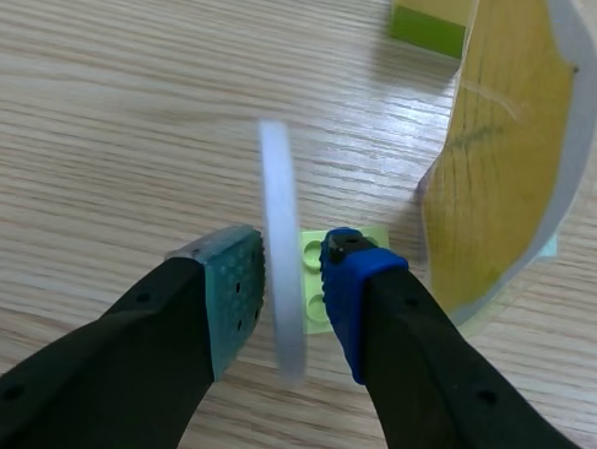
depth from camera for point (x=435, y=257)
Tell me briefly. 156 millimetres or so.
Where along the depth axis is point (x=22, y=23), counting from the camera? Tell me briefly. Estimated at 207 millimetres.
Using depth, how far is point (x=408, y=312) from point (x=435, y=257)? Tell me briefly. Roughly 75 millimetres in a straight line.
